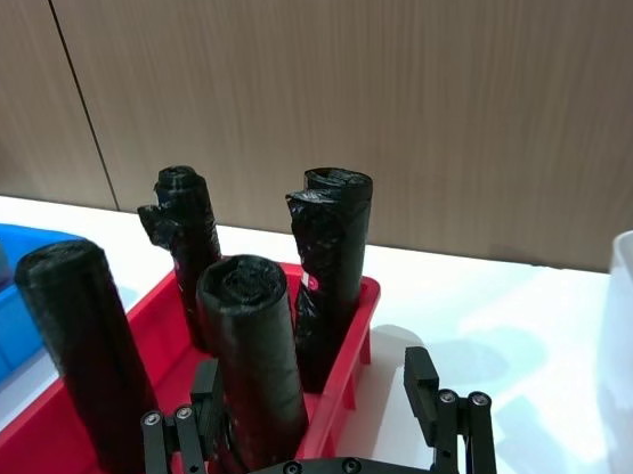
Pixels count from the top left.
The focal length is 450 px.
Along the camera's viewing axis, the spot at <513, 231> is 0.468 m out.
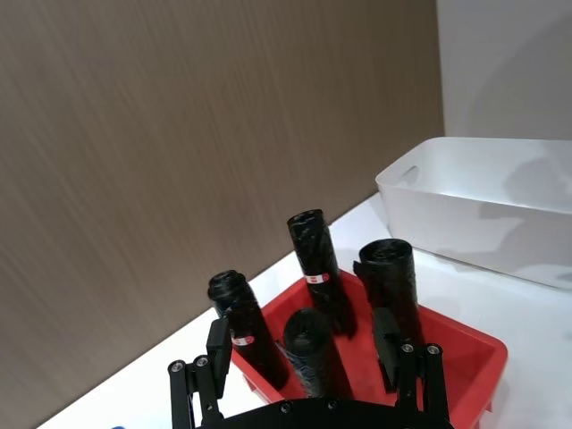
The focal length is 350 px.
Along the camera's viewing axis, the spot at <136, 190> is 0.475 m out.
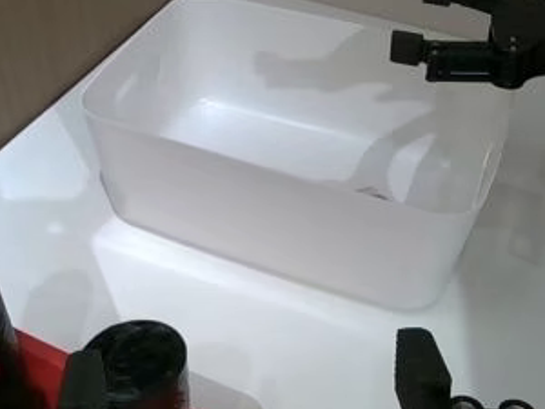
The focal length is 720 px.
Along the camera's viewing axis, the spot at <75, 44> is 0.707 m out.
